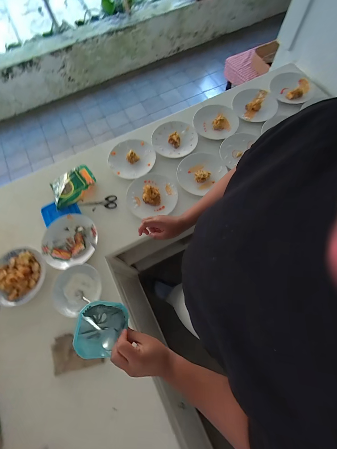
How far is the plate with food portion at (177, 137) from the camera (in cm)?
88.5
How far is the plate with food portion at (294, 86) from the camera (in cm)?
93.6
